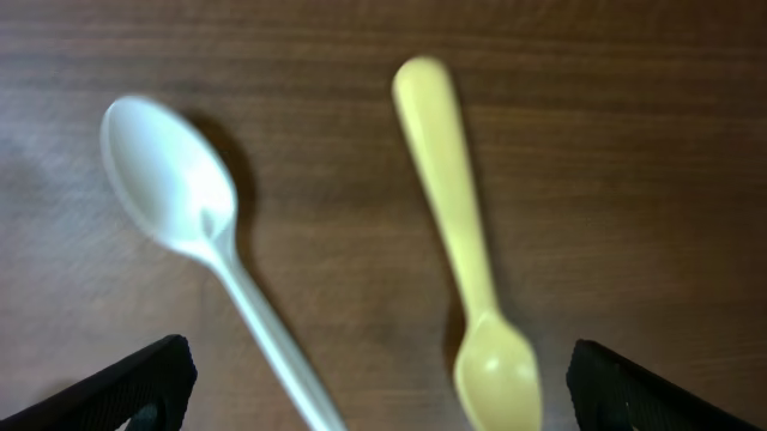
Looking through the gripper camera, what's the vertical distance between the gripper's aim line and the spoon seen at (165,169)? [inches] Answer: That's 1.0 inches up, gripper frame.
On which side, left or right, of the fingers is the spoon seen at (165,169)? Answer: That's left.
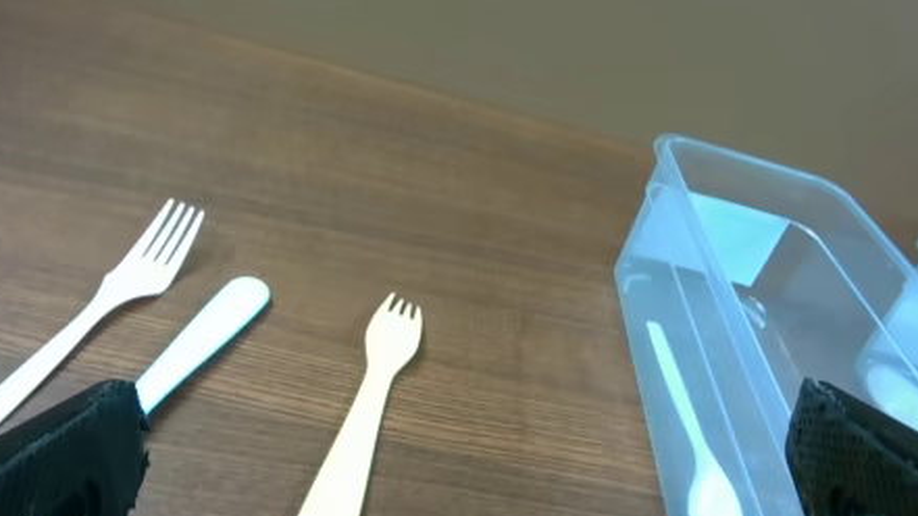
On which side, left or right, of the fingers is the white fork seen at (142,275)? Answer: That's left.
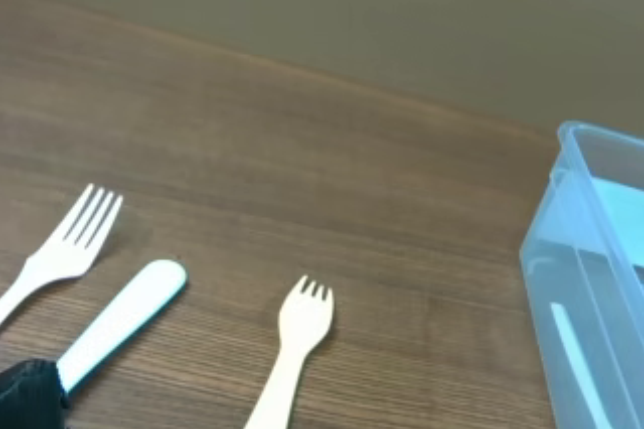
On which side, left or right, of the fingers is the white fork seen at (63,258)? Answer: That's left.
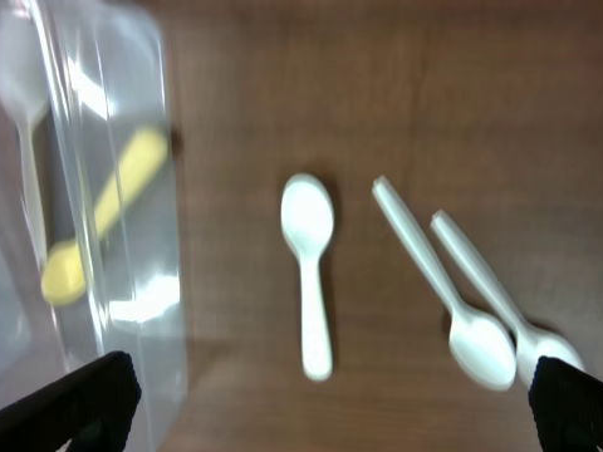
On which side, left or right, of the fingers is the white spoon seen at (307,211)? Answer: That's left.
